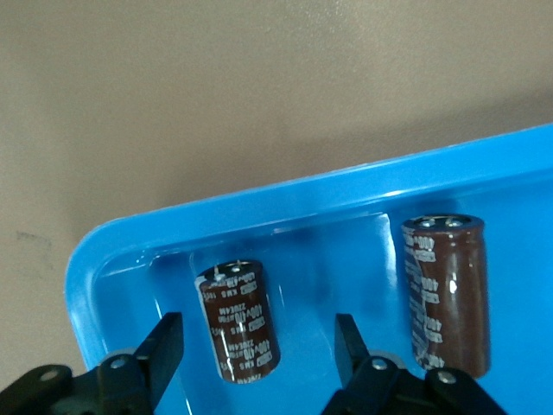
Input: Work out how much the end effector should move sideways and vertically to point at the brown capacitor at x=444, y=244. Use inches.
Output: 2.8 to the right and 2.1 up
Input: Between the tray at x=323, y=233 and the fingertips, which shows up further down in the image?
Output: the fingertips
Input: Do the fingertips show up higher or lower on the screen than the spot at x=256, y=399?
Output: higher
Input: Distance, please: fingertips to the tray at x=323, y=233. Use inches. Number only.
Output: 2.4
